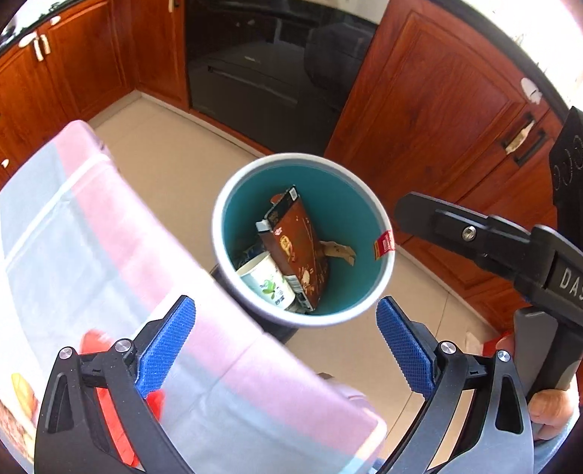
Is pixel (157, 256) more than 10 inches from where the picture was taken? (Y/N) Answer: N
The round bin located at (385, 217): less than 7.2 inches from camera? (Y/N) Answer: N
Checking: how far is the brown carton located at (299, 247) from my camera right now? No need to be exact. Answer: 14 inches
